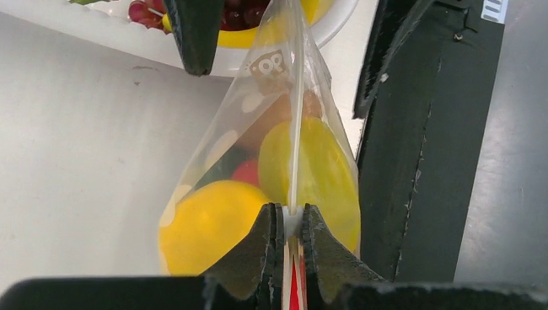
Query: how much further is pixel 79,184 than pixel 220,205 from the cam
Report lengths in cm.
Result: Approximately 16.9 cm.
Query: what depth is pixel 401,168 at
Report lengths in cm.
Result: 38.5 cm.
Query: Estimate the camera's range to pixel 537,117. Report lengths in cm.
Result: I'd estimate 39.7 cm.
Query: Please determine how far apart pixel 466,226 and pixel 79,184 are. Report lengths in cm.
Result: It's about 40.4 cm.
